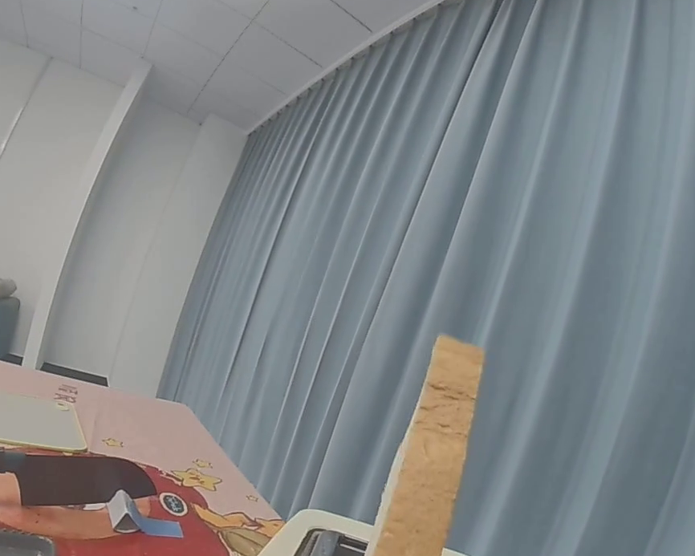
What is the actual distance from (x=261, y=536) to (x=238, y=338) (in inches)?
78.15

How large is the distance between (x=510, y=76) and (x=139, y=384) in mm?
3878

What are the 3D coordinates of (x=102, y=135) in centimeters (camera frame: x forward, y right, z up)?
(330.7, -203.9, 126.5)

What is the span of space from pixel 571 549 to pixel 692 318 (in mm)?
503

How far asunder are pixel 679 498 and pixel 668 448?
93mm

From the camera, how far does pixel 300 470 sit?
1.376 metres

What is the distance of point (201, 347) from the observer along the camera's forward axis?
3.001 m

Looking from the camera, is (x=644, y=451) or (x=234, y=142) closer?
(x=644, y=451)

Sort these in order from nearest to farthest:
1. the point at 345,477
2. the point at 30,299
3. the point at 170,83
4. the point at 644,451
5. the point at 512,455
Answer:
the point at 644,451, the point at 512,455, the point at 345,477, the point at 30,299, the point at 170,83

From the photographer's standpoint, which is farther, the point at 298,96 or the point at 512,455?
the point at 298,96

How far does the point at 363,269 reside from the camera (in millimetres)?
1526

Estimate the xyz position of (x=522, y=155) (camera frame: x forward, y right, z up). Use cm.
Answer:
(118.3, 50.1, 38.0)

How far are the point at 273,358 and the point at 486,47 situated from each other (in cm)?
156.8

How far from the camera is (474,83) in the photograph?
1447 mm

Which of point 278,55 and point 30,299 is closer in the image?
point 278,55

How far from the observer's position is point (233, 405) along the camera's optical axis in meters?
2.097

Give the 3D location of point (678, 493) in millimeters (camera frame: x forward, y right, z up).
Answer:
(518, 574, -343)

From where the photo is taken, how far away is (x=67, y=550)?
30.2cm

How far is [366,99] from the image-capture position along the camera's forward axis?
223.4cm

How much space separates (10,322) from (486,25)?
394.3 centimetres

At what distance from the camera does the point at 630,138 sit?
896mm

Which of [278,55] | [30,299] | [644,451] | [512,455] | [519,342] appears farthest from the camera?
[30,299]

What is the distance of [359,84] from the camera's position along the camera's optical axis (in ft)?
7.888
